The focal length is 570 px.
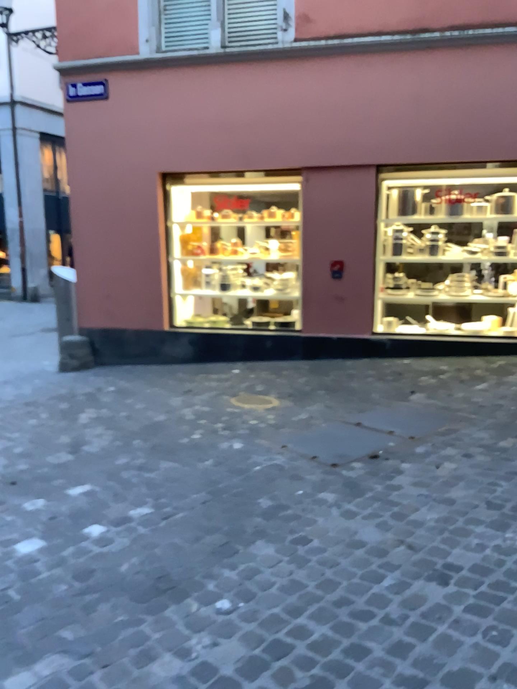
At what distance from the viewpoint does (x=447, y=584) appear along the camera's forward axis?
2.06 metres

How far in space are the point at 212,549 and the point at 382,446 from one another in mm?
1554

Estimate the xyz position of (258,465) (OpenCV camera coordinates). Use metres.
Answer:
(0.01, 0.78, 3.46)

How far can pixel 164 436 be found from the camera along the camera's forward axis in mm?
4160

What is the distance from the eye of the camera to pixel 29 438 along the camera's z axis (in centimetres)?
428

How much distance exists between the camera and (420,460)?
11.0 ft

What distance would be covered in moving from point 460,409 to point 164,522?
258 cm

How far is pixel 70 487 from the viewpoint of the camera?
130 inches

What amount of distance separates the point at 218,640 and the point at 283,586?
1.18ft

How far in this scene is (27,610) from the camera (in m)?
2.12

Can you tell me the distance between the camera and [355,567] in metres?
2.23

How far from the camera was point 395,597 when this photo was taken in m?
2.01

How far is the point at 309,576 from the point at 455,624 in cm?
56

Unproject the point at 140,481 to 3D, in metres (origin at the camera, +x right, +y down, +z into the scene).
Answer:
(-0.68, 0.84, 3.32)

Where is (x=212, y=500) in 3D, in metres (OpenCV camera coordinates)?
(-0.23, 0.85, 2.99)

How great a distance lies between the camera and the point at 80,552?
2.54m
